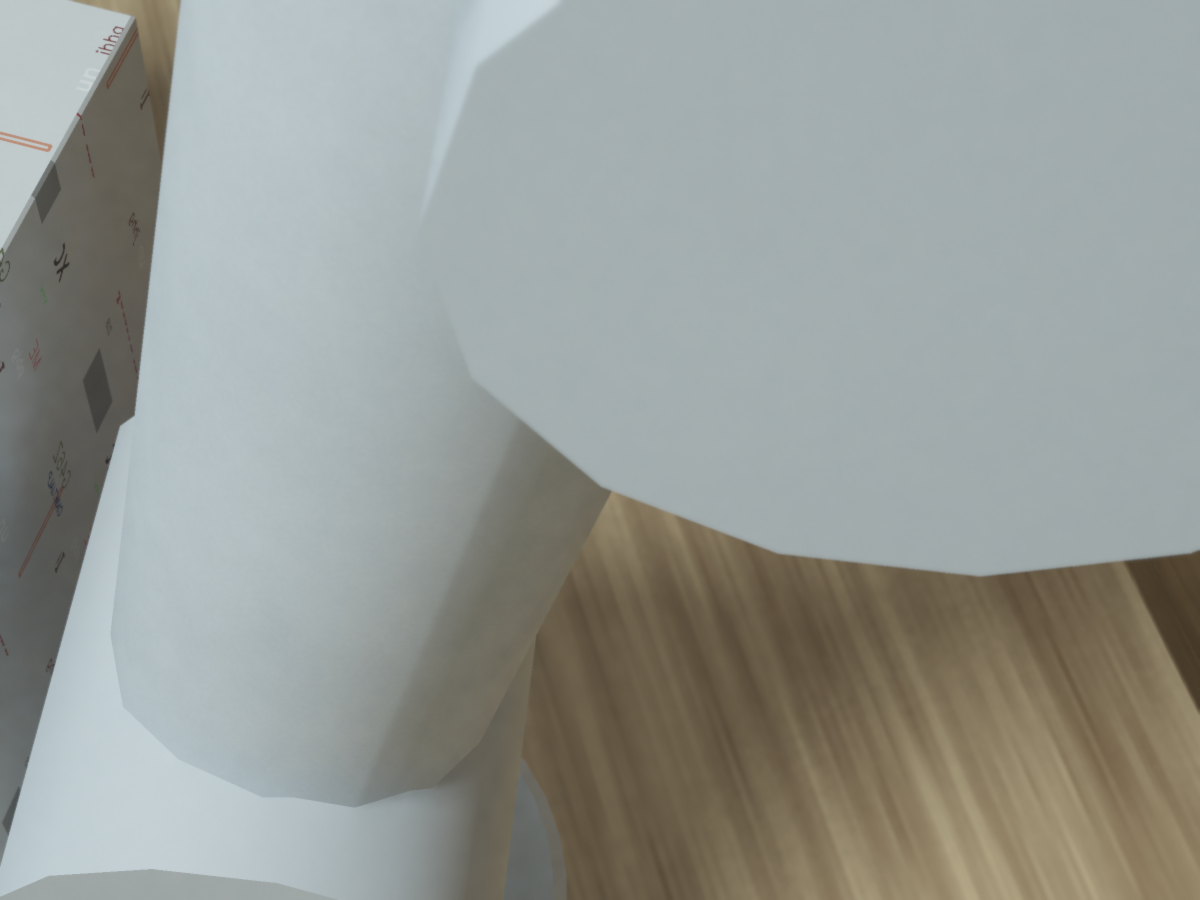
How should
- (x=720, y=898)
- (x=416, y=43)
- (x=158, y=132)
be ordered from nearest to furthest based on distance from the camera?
1. (x=416, y=43)
2. (x=720, y=898)
3. (x=158, y=132)

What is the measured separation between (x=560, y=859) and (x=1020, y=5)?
42.1 centimetres

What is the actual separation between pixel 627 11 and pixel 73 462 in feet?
1.216

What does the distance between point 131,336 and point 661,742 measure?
20.3 centimetres

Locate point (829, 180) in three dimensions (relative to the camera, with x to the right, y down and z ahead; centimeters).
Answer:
(2.0, -2.4, 17.4)

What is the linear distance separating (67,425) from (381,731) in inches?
6.92

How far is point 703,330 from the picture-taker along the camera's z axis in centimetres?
19.4

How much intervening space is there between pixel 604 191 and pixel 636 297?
16mm

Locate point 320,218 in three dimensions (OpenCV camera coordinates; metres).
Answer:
(-0.033, -0.028, 0.236)

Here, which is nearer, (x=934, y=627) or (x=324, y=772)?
(x=324, y=772)

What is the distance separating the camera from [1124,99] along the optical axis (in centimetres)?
16.2

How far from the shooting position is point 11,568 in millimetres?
478

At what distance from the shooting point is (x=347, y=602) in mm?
309

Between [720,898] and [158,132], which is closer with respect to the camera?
[720,898]

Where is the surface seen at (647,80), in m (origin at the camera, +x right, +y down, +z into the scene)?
(0.004, -0.031, 0.165)

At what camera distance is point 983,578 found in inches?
25.26

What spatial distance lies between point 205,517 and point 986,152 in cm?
17.2

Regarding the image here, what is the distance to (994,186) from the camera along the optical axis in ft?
0.565

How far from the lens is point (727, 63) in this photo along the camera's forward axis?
0.534 ft

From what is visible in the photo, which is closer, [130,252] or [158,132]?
[130,252]

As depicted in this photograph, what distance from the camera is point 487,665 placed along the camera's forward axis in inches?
13.66

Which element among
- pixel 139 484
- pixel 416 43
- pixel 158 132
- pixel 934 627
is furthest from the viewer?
pixel 158 132

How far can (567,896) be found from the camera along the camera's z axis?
57.4cm
